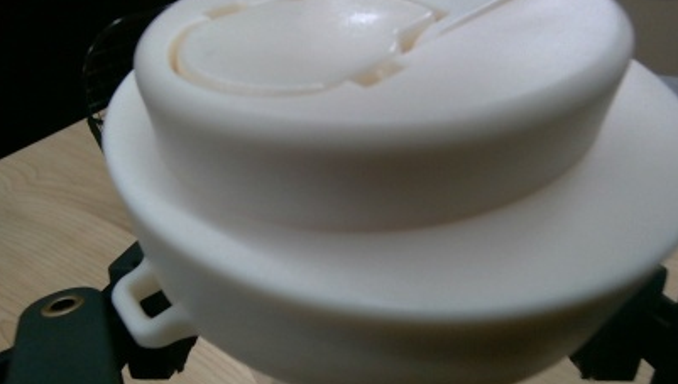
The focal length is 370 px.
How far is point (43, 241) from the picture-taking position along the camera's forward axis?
1.113ft

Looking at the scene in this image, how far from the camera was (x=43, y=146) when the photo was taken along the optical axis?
1.556 ft

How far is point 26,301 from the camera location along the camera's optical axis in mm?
287

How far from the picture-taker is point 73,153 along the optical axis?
18.00 inches

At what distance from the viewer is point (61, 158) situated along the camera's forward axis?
1.473ft

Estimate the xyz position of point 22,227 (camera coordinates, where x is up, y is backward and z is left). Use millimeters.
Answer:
(-35, -356, 312)

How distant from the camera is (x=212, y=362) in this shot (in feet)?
0.801

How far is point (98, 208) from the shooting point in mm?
369

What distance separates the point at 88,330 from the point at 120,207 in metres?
0.354

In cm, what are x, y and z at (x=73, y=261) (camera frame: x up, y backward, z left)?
(-6.1, -31.7, 23.3)

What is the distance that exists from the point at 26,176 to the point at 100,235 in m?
0.175

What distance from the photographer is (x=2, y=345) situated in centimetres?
25.9
